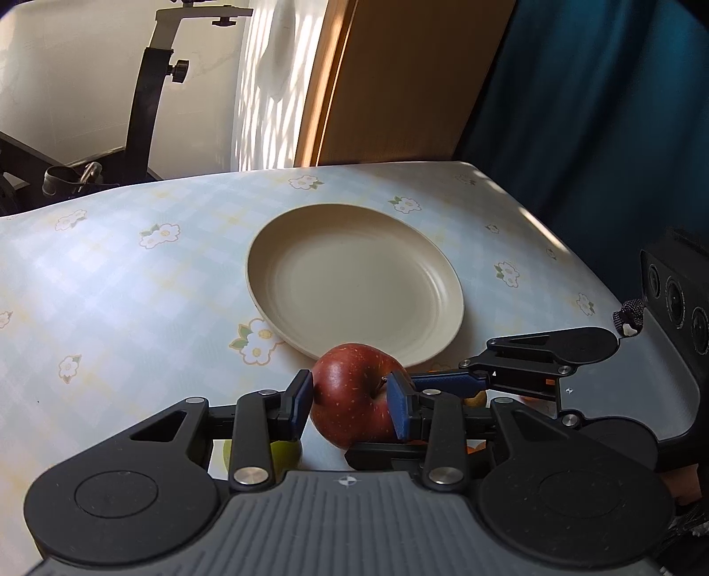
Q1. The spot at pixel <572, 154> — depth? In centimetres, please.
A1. Its depth is about 47.5 centimetres.

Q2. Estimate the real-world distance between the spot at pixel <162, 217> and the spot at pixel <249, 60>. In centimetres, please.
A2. They're about 64.2 centimetres apart.

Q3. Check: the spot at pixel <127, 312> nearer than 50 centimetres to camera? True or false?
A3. True

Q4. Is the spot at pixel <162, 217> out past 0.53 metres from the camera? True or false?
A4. False

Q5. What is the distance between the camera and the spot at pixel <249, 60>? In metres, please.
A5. I'd say 0.666 metres.

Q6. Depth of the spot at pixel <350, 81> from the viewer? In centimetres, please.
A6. Roughly 40.1 centimetres from the viewpoint.

